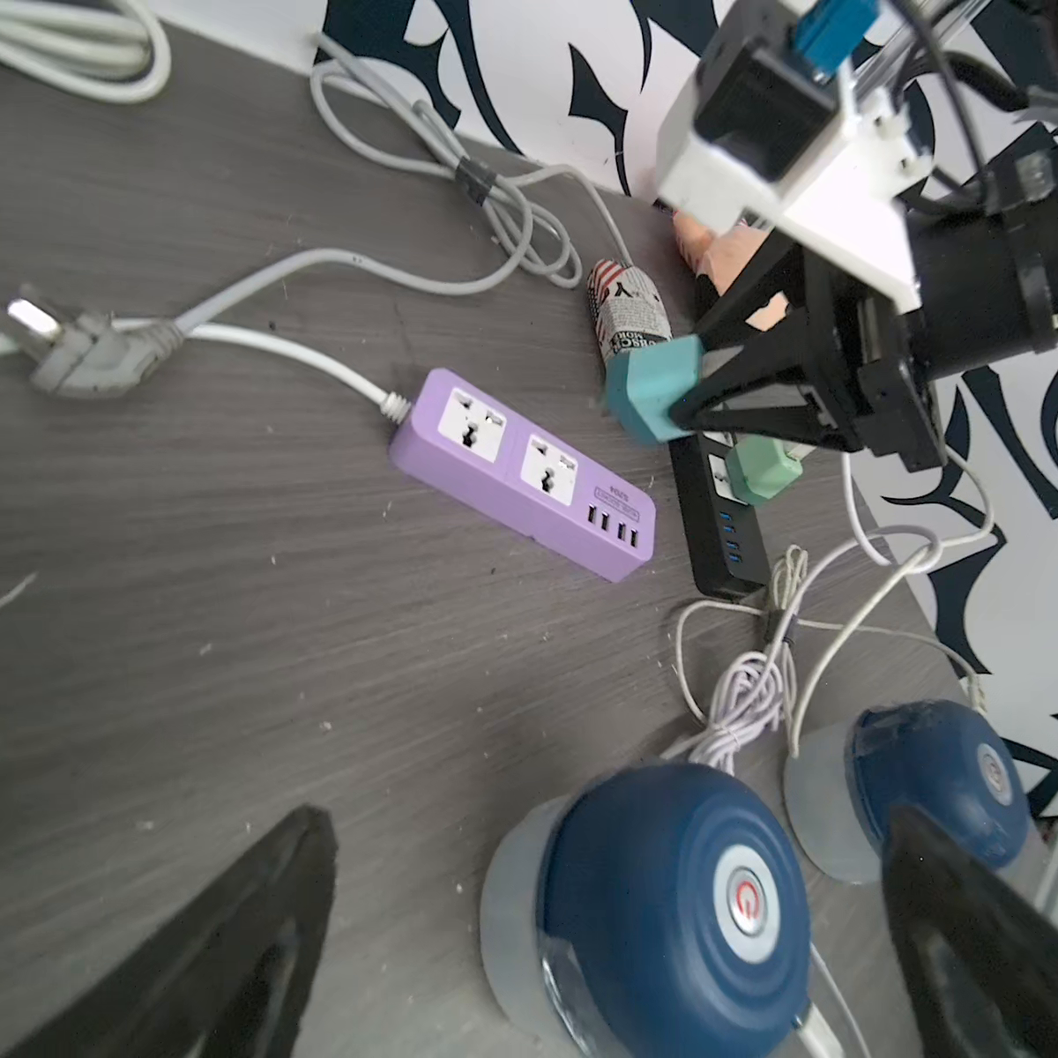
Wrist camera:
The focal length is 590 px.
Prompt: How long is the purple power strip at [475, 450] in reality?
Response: 0.159 m

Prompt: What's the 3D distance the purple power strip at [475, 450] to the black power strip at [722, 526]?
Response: 0.191 m

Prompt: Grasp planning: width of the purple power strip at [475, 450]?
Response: 0.056 m

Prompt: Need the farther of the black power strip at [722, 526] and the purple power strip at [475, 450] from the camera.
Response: the black power strip

